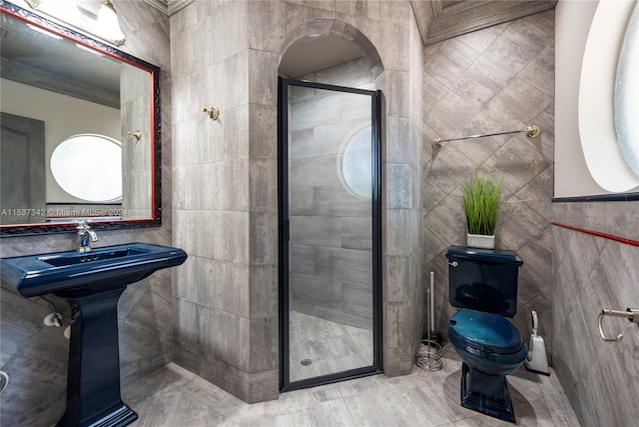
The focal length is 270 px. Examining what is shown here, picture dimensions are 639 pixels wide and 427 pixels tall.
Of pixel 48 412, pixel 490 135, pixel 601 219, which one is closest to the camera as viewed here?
pixel 601 219

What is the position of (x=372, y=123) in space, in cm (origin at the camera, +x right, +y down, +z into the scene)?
(38, -64, 196)

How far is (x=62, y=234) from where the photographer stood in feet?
5.14

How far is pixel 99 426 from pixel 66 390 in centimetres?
33

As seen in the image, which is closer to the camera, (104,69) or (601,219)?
(601,219)

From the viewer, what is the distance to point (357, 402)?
1688 millimetres

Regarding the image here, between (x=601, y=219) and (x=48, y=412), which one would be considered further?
(x=48, y=412)

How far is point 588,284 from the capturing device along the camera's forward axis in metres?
1.43

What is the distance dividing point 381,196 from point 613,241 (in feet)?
3.79

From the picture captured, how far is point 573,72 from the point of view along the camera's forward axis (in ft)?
5.59

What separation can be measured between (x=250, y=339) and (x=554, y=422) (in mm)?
1790

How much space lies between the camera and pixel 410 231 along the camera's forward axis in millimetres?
1996

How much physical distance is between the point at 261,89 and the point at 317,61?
1.15m

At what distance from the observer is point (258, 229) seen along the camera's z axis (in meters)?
1.66

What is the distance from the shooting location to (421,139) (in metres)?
2.39

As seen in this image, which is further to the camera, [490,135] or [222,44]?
[490,135]

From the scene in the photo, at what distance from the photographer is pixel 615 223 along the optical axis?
45.9 inches

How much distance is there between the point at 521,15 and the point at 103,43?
117 inches

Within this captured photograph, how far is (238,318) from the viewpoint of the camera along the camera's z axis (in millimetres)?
1705

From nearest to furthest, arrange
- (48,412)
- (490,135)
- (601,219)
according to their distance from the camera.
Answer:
(601,219) < (48,412) < (490,135)

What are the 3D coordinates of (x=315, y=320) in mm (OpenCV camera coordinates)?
(-39, 926, 2381)

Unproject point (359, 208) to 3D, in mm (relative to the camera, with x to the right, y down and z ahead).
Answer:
(314, -39, 2135)

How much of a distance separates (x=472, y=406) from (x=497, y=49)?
258 cm
